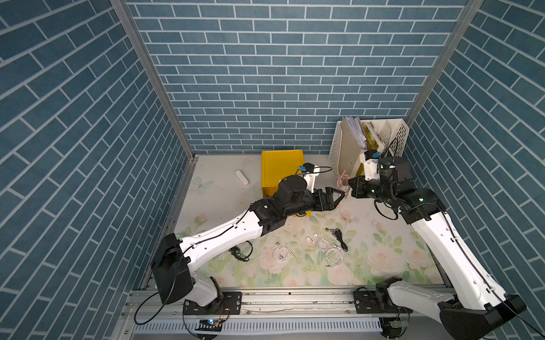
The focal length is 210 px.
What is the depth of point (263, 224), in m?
0.51
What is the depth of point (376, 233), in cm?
93.1
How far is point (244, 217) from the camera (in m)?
0.51
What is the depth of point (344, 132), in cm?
96.4
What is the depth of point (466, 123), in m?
0.76
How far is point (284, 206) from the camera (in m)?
0.53
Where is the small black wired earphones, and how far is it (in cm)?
(336, 232), 92.2 cm
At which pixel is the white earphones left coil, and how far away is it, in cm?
(280, 253), 86.6 cm
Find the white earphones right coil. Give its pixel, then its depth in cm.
(333, 256), 85.8 cm
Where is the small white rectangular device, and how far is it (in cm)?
(243, 179), 108.3 cm
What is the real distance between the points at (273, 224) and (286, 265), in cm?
39.9
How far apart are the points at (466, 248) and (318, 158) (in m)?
0.85
